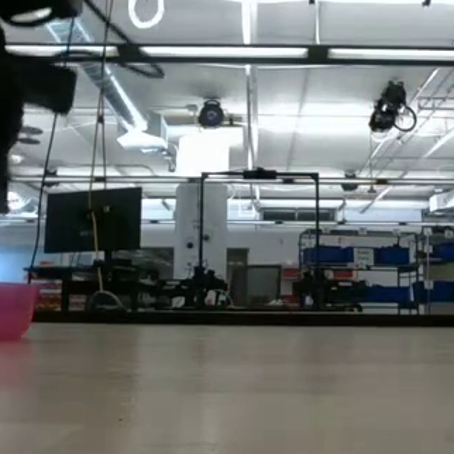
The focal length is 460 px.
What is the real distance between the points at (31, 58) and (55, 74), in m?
0.021
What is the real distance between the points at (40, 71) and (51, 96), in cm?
2.4
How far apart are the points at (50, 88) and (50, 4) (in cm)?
6.5
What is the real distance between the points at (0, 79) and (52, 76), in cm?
8.6
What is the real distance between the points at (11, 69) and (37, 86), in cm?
7.4
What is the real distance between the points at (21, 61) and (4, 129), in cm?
6.1
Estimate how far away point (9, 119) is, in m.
0.365
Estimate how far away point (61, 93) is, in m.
0.402
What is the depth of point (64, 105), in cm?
43.0
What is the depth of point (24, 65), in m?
0.385
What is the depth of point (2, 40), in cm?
38.3
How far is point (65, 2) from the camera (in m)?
0.379
